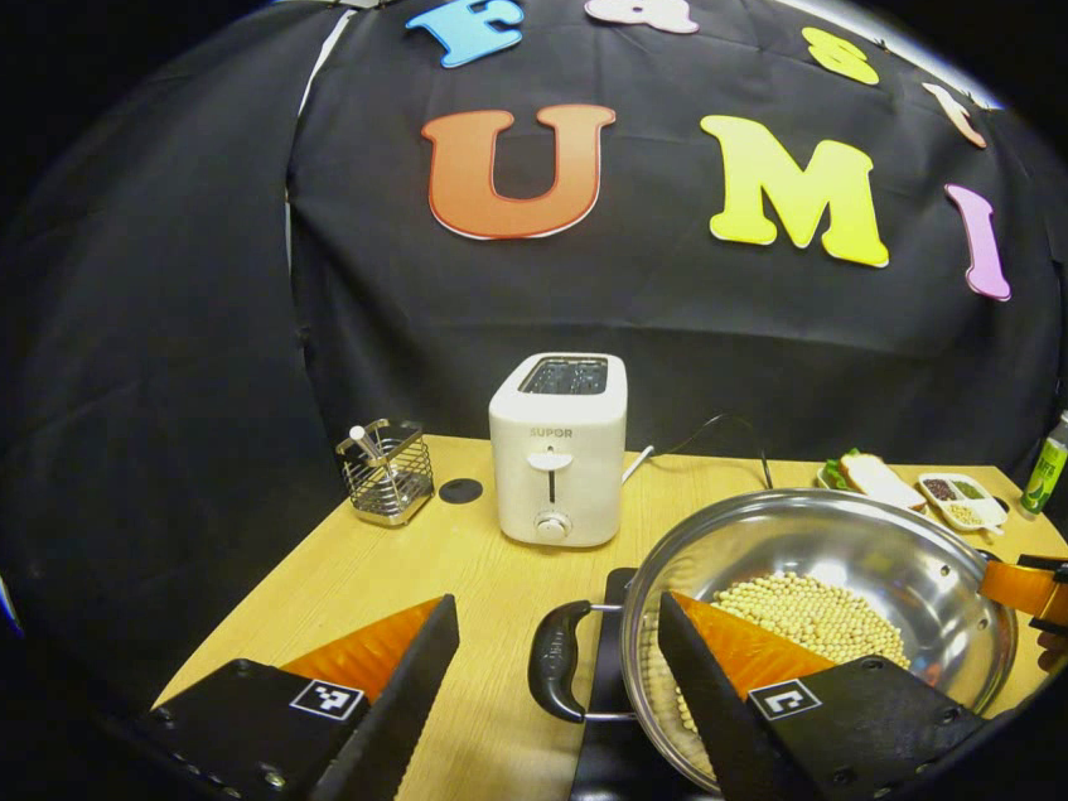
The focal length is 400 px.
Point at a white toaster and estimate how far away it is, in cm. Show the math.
Position in the image: (556, 413)
Endpoints: (491, 446), (622, 451)
Size in pixels = sqrt((622 - 491)**2 + (451 - 446)**2) = 131 px
Physical size ~ 11.1 cm
Distance = focal length * physical size / size in pixels = 400 * 11.1 / 131 = 33.9 cm
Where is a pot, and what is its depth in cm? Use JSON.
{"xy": [837, 536], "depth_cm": 24.4}
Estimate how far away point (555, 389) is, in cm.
38.4
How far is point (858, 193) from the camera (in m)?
0.43
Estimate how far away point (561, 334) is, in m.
0.58
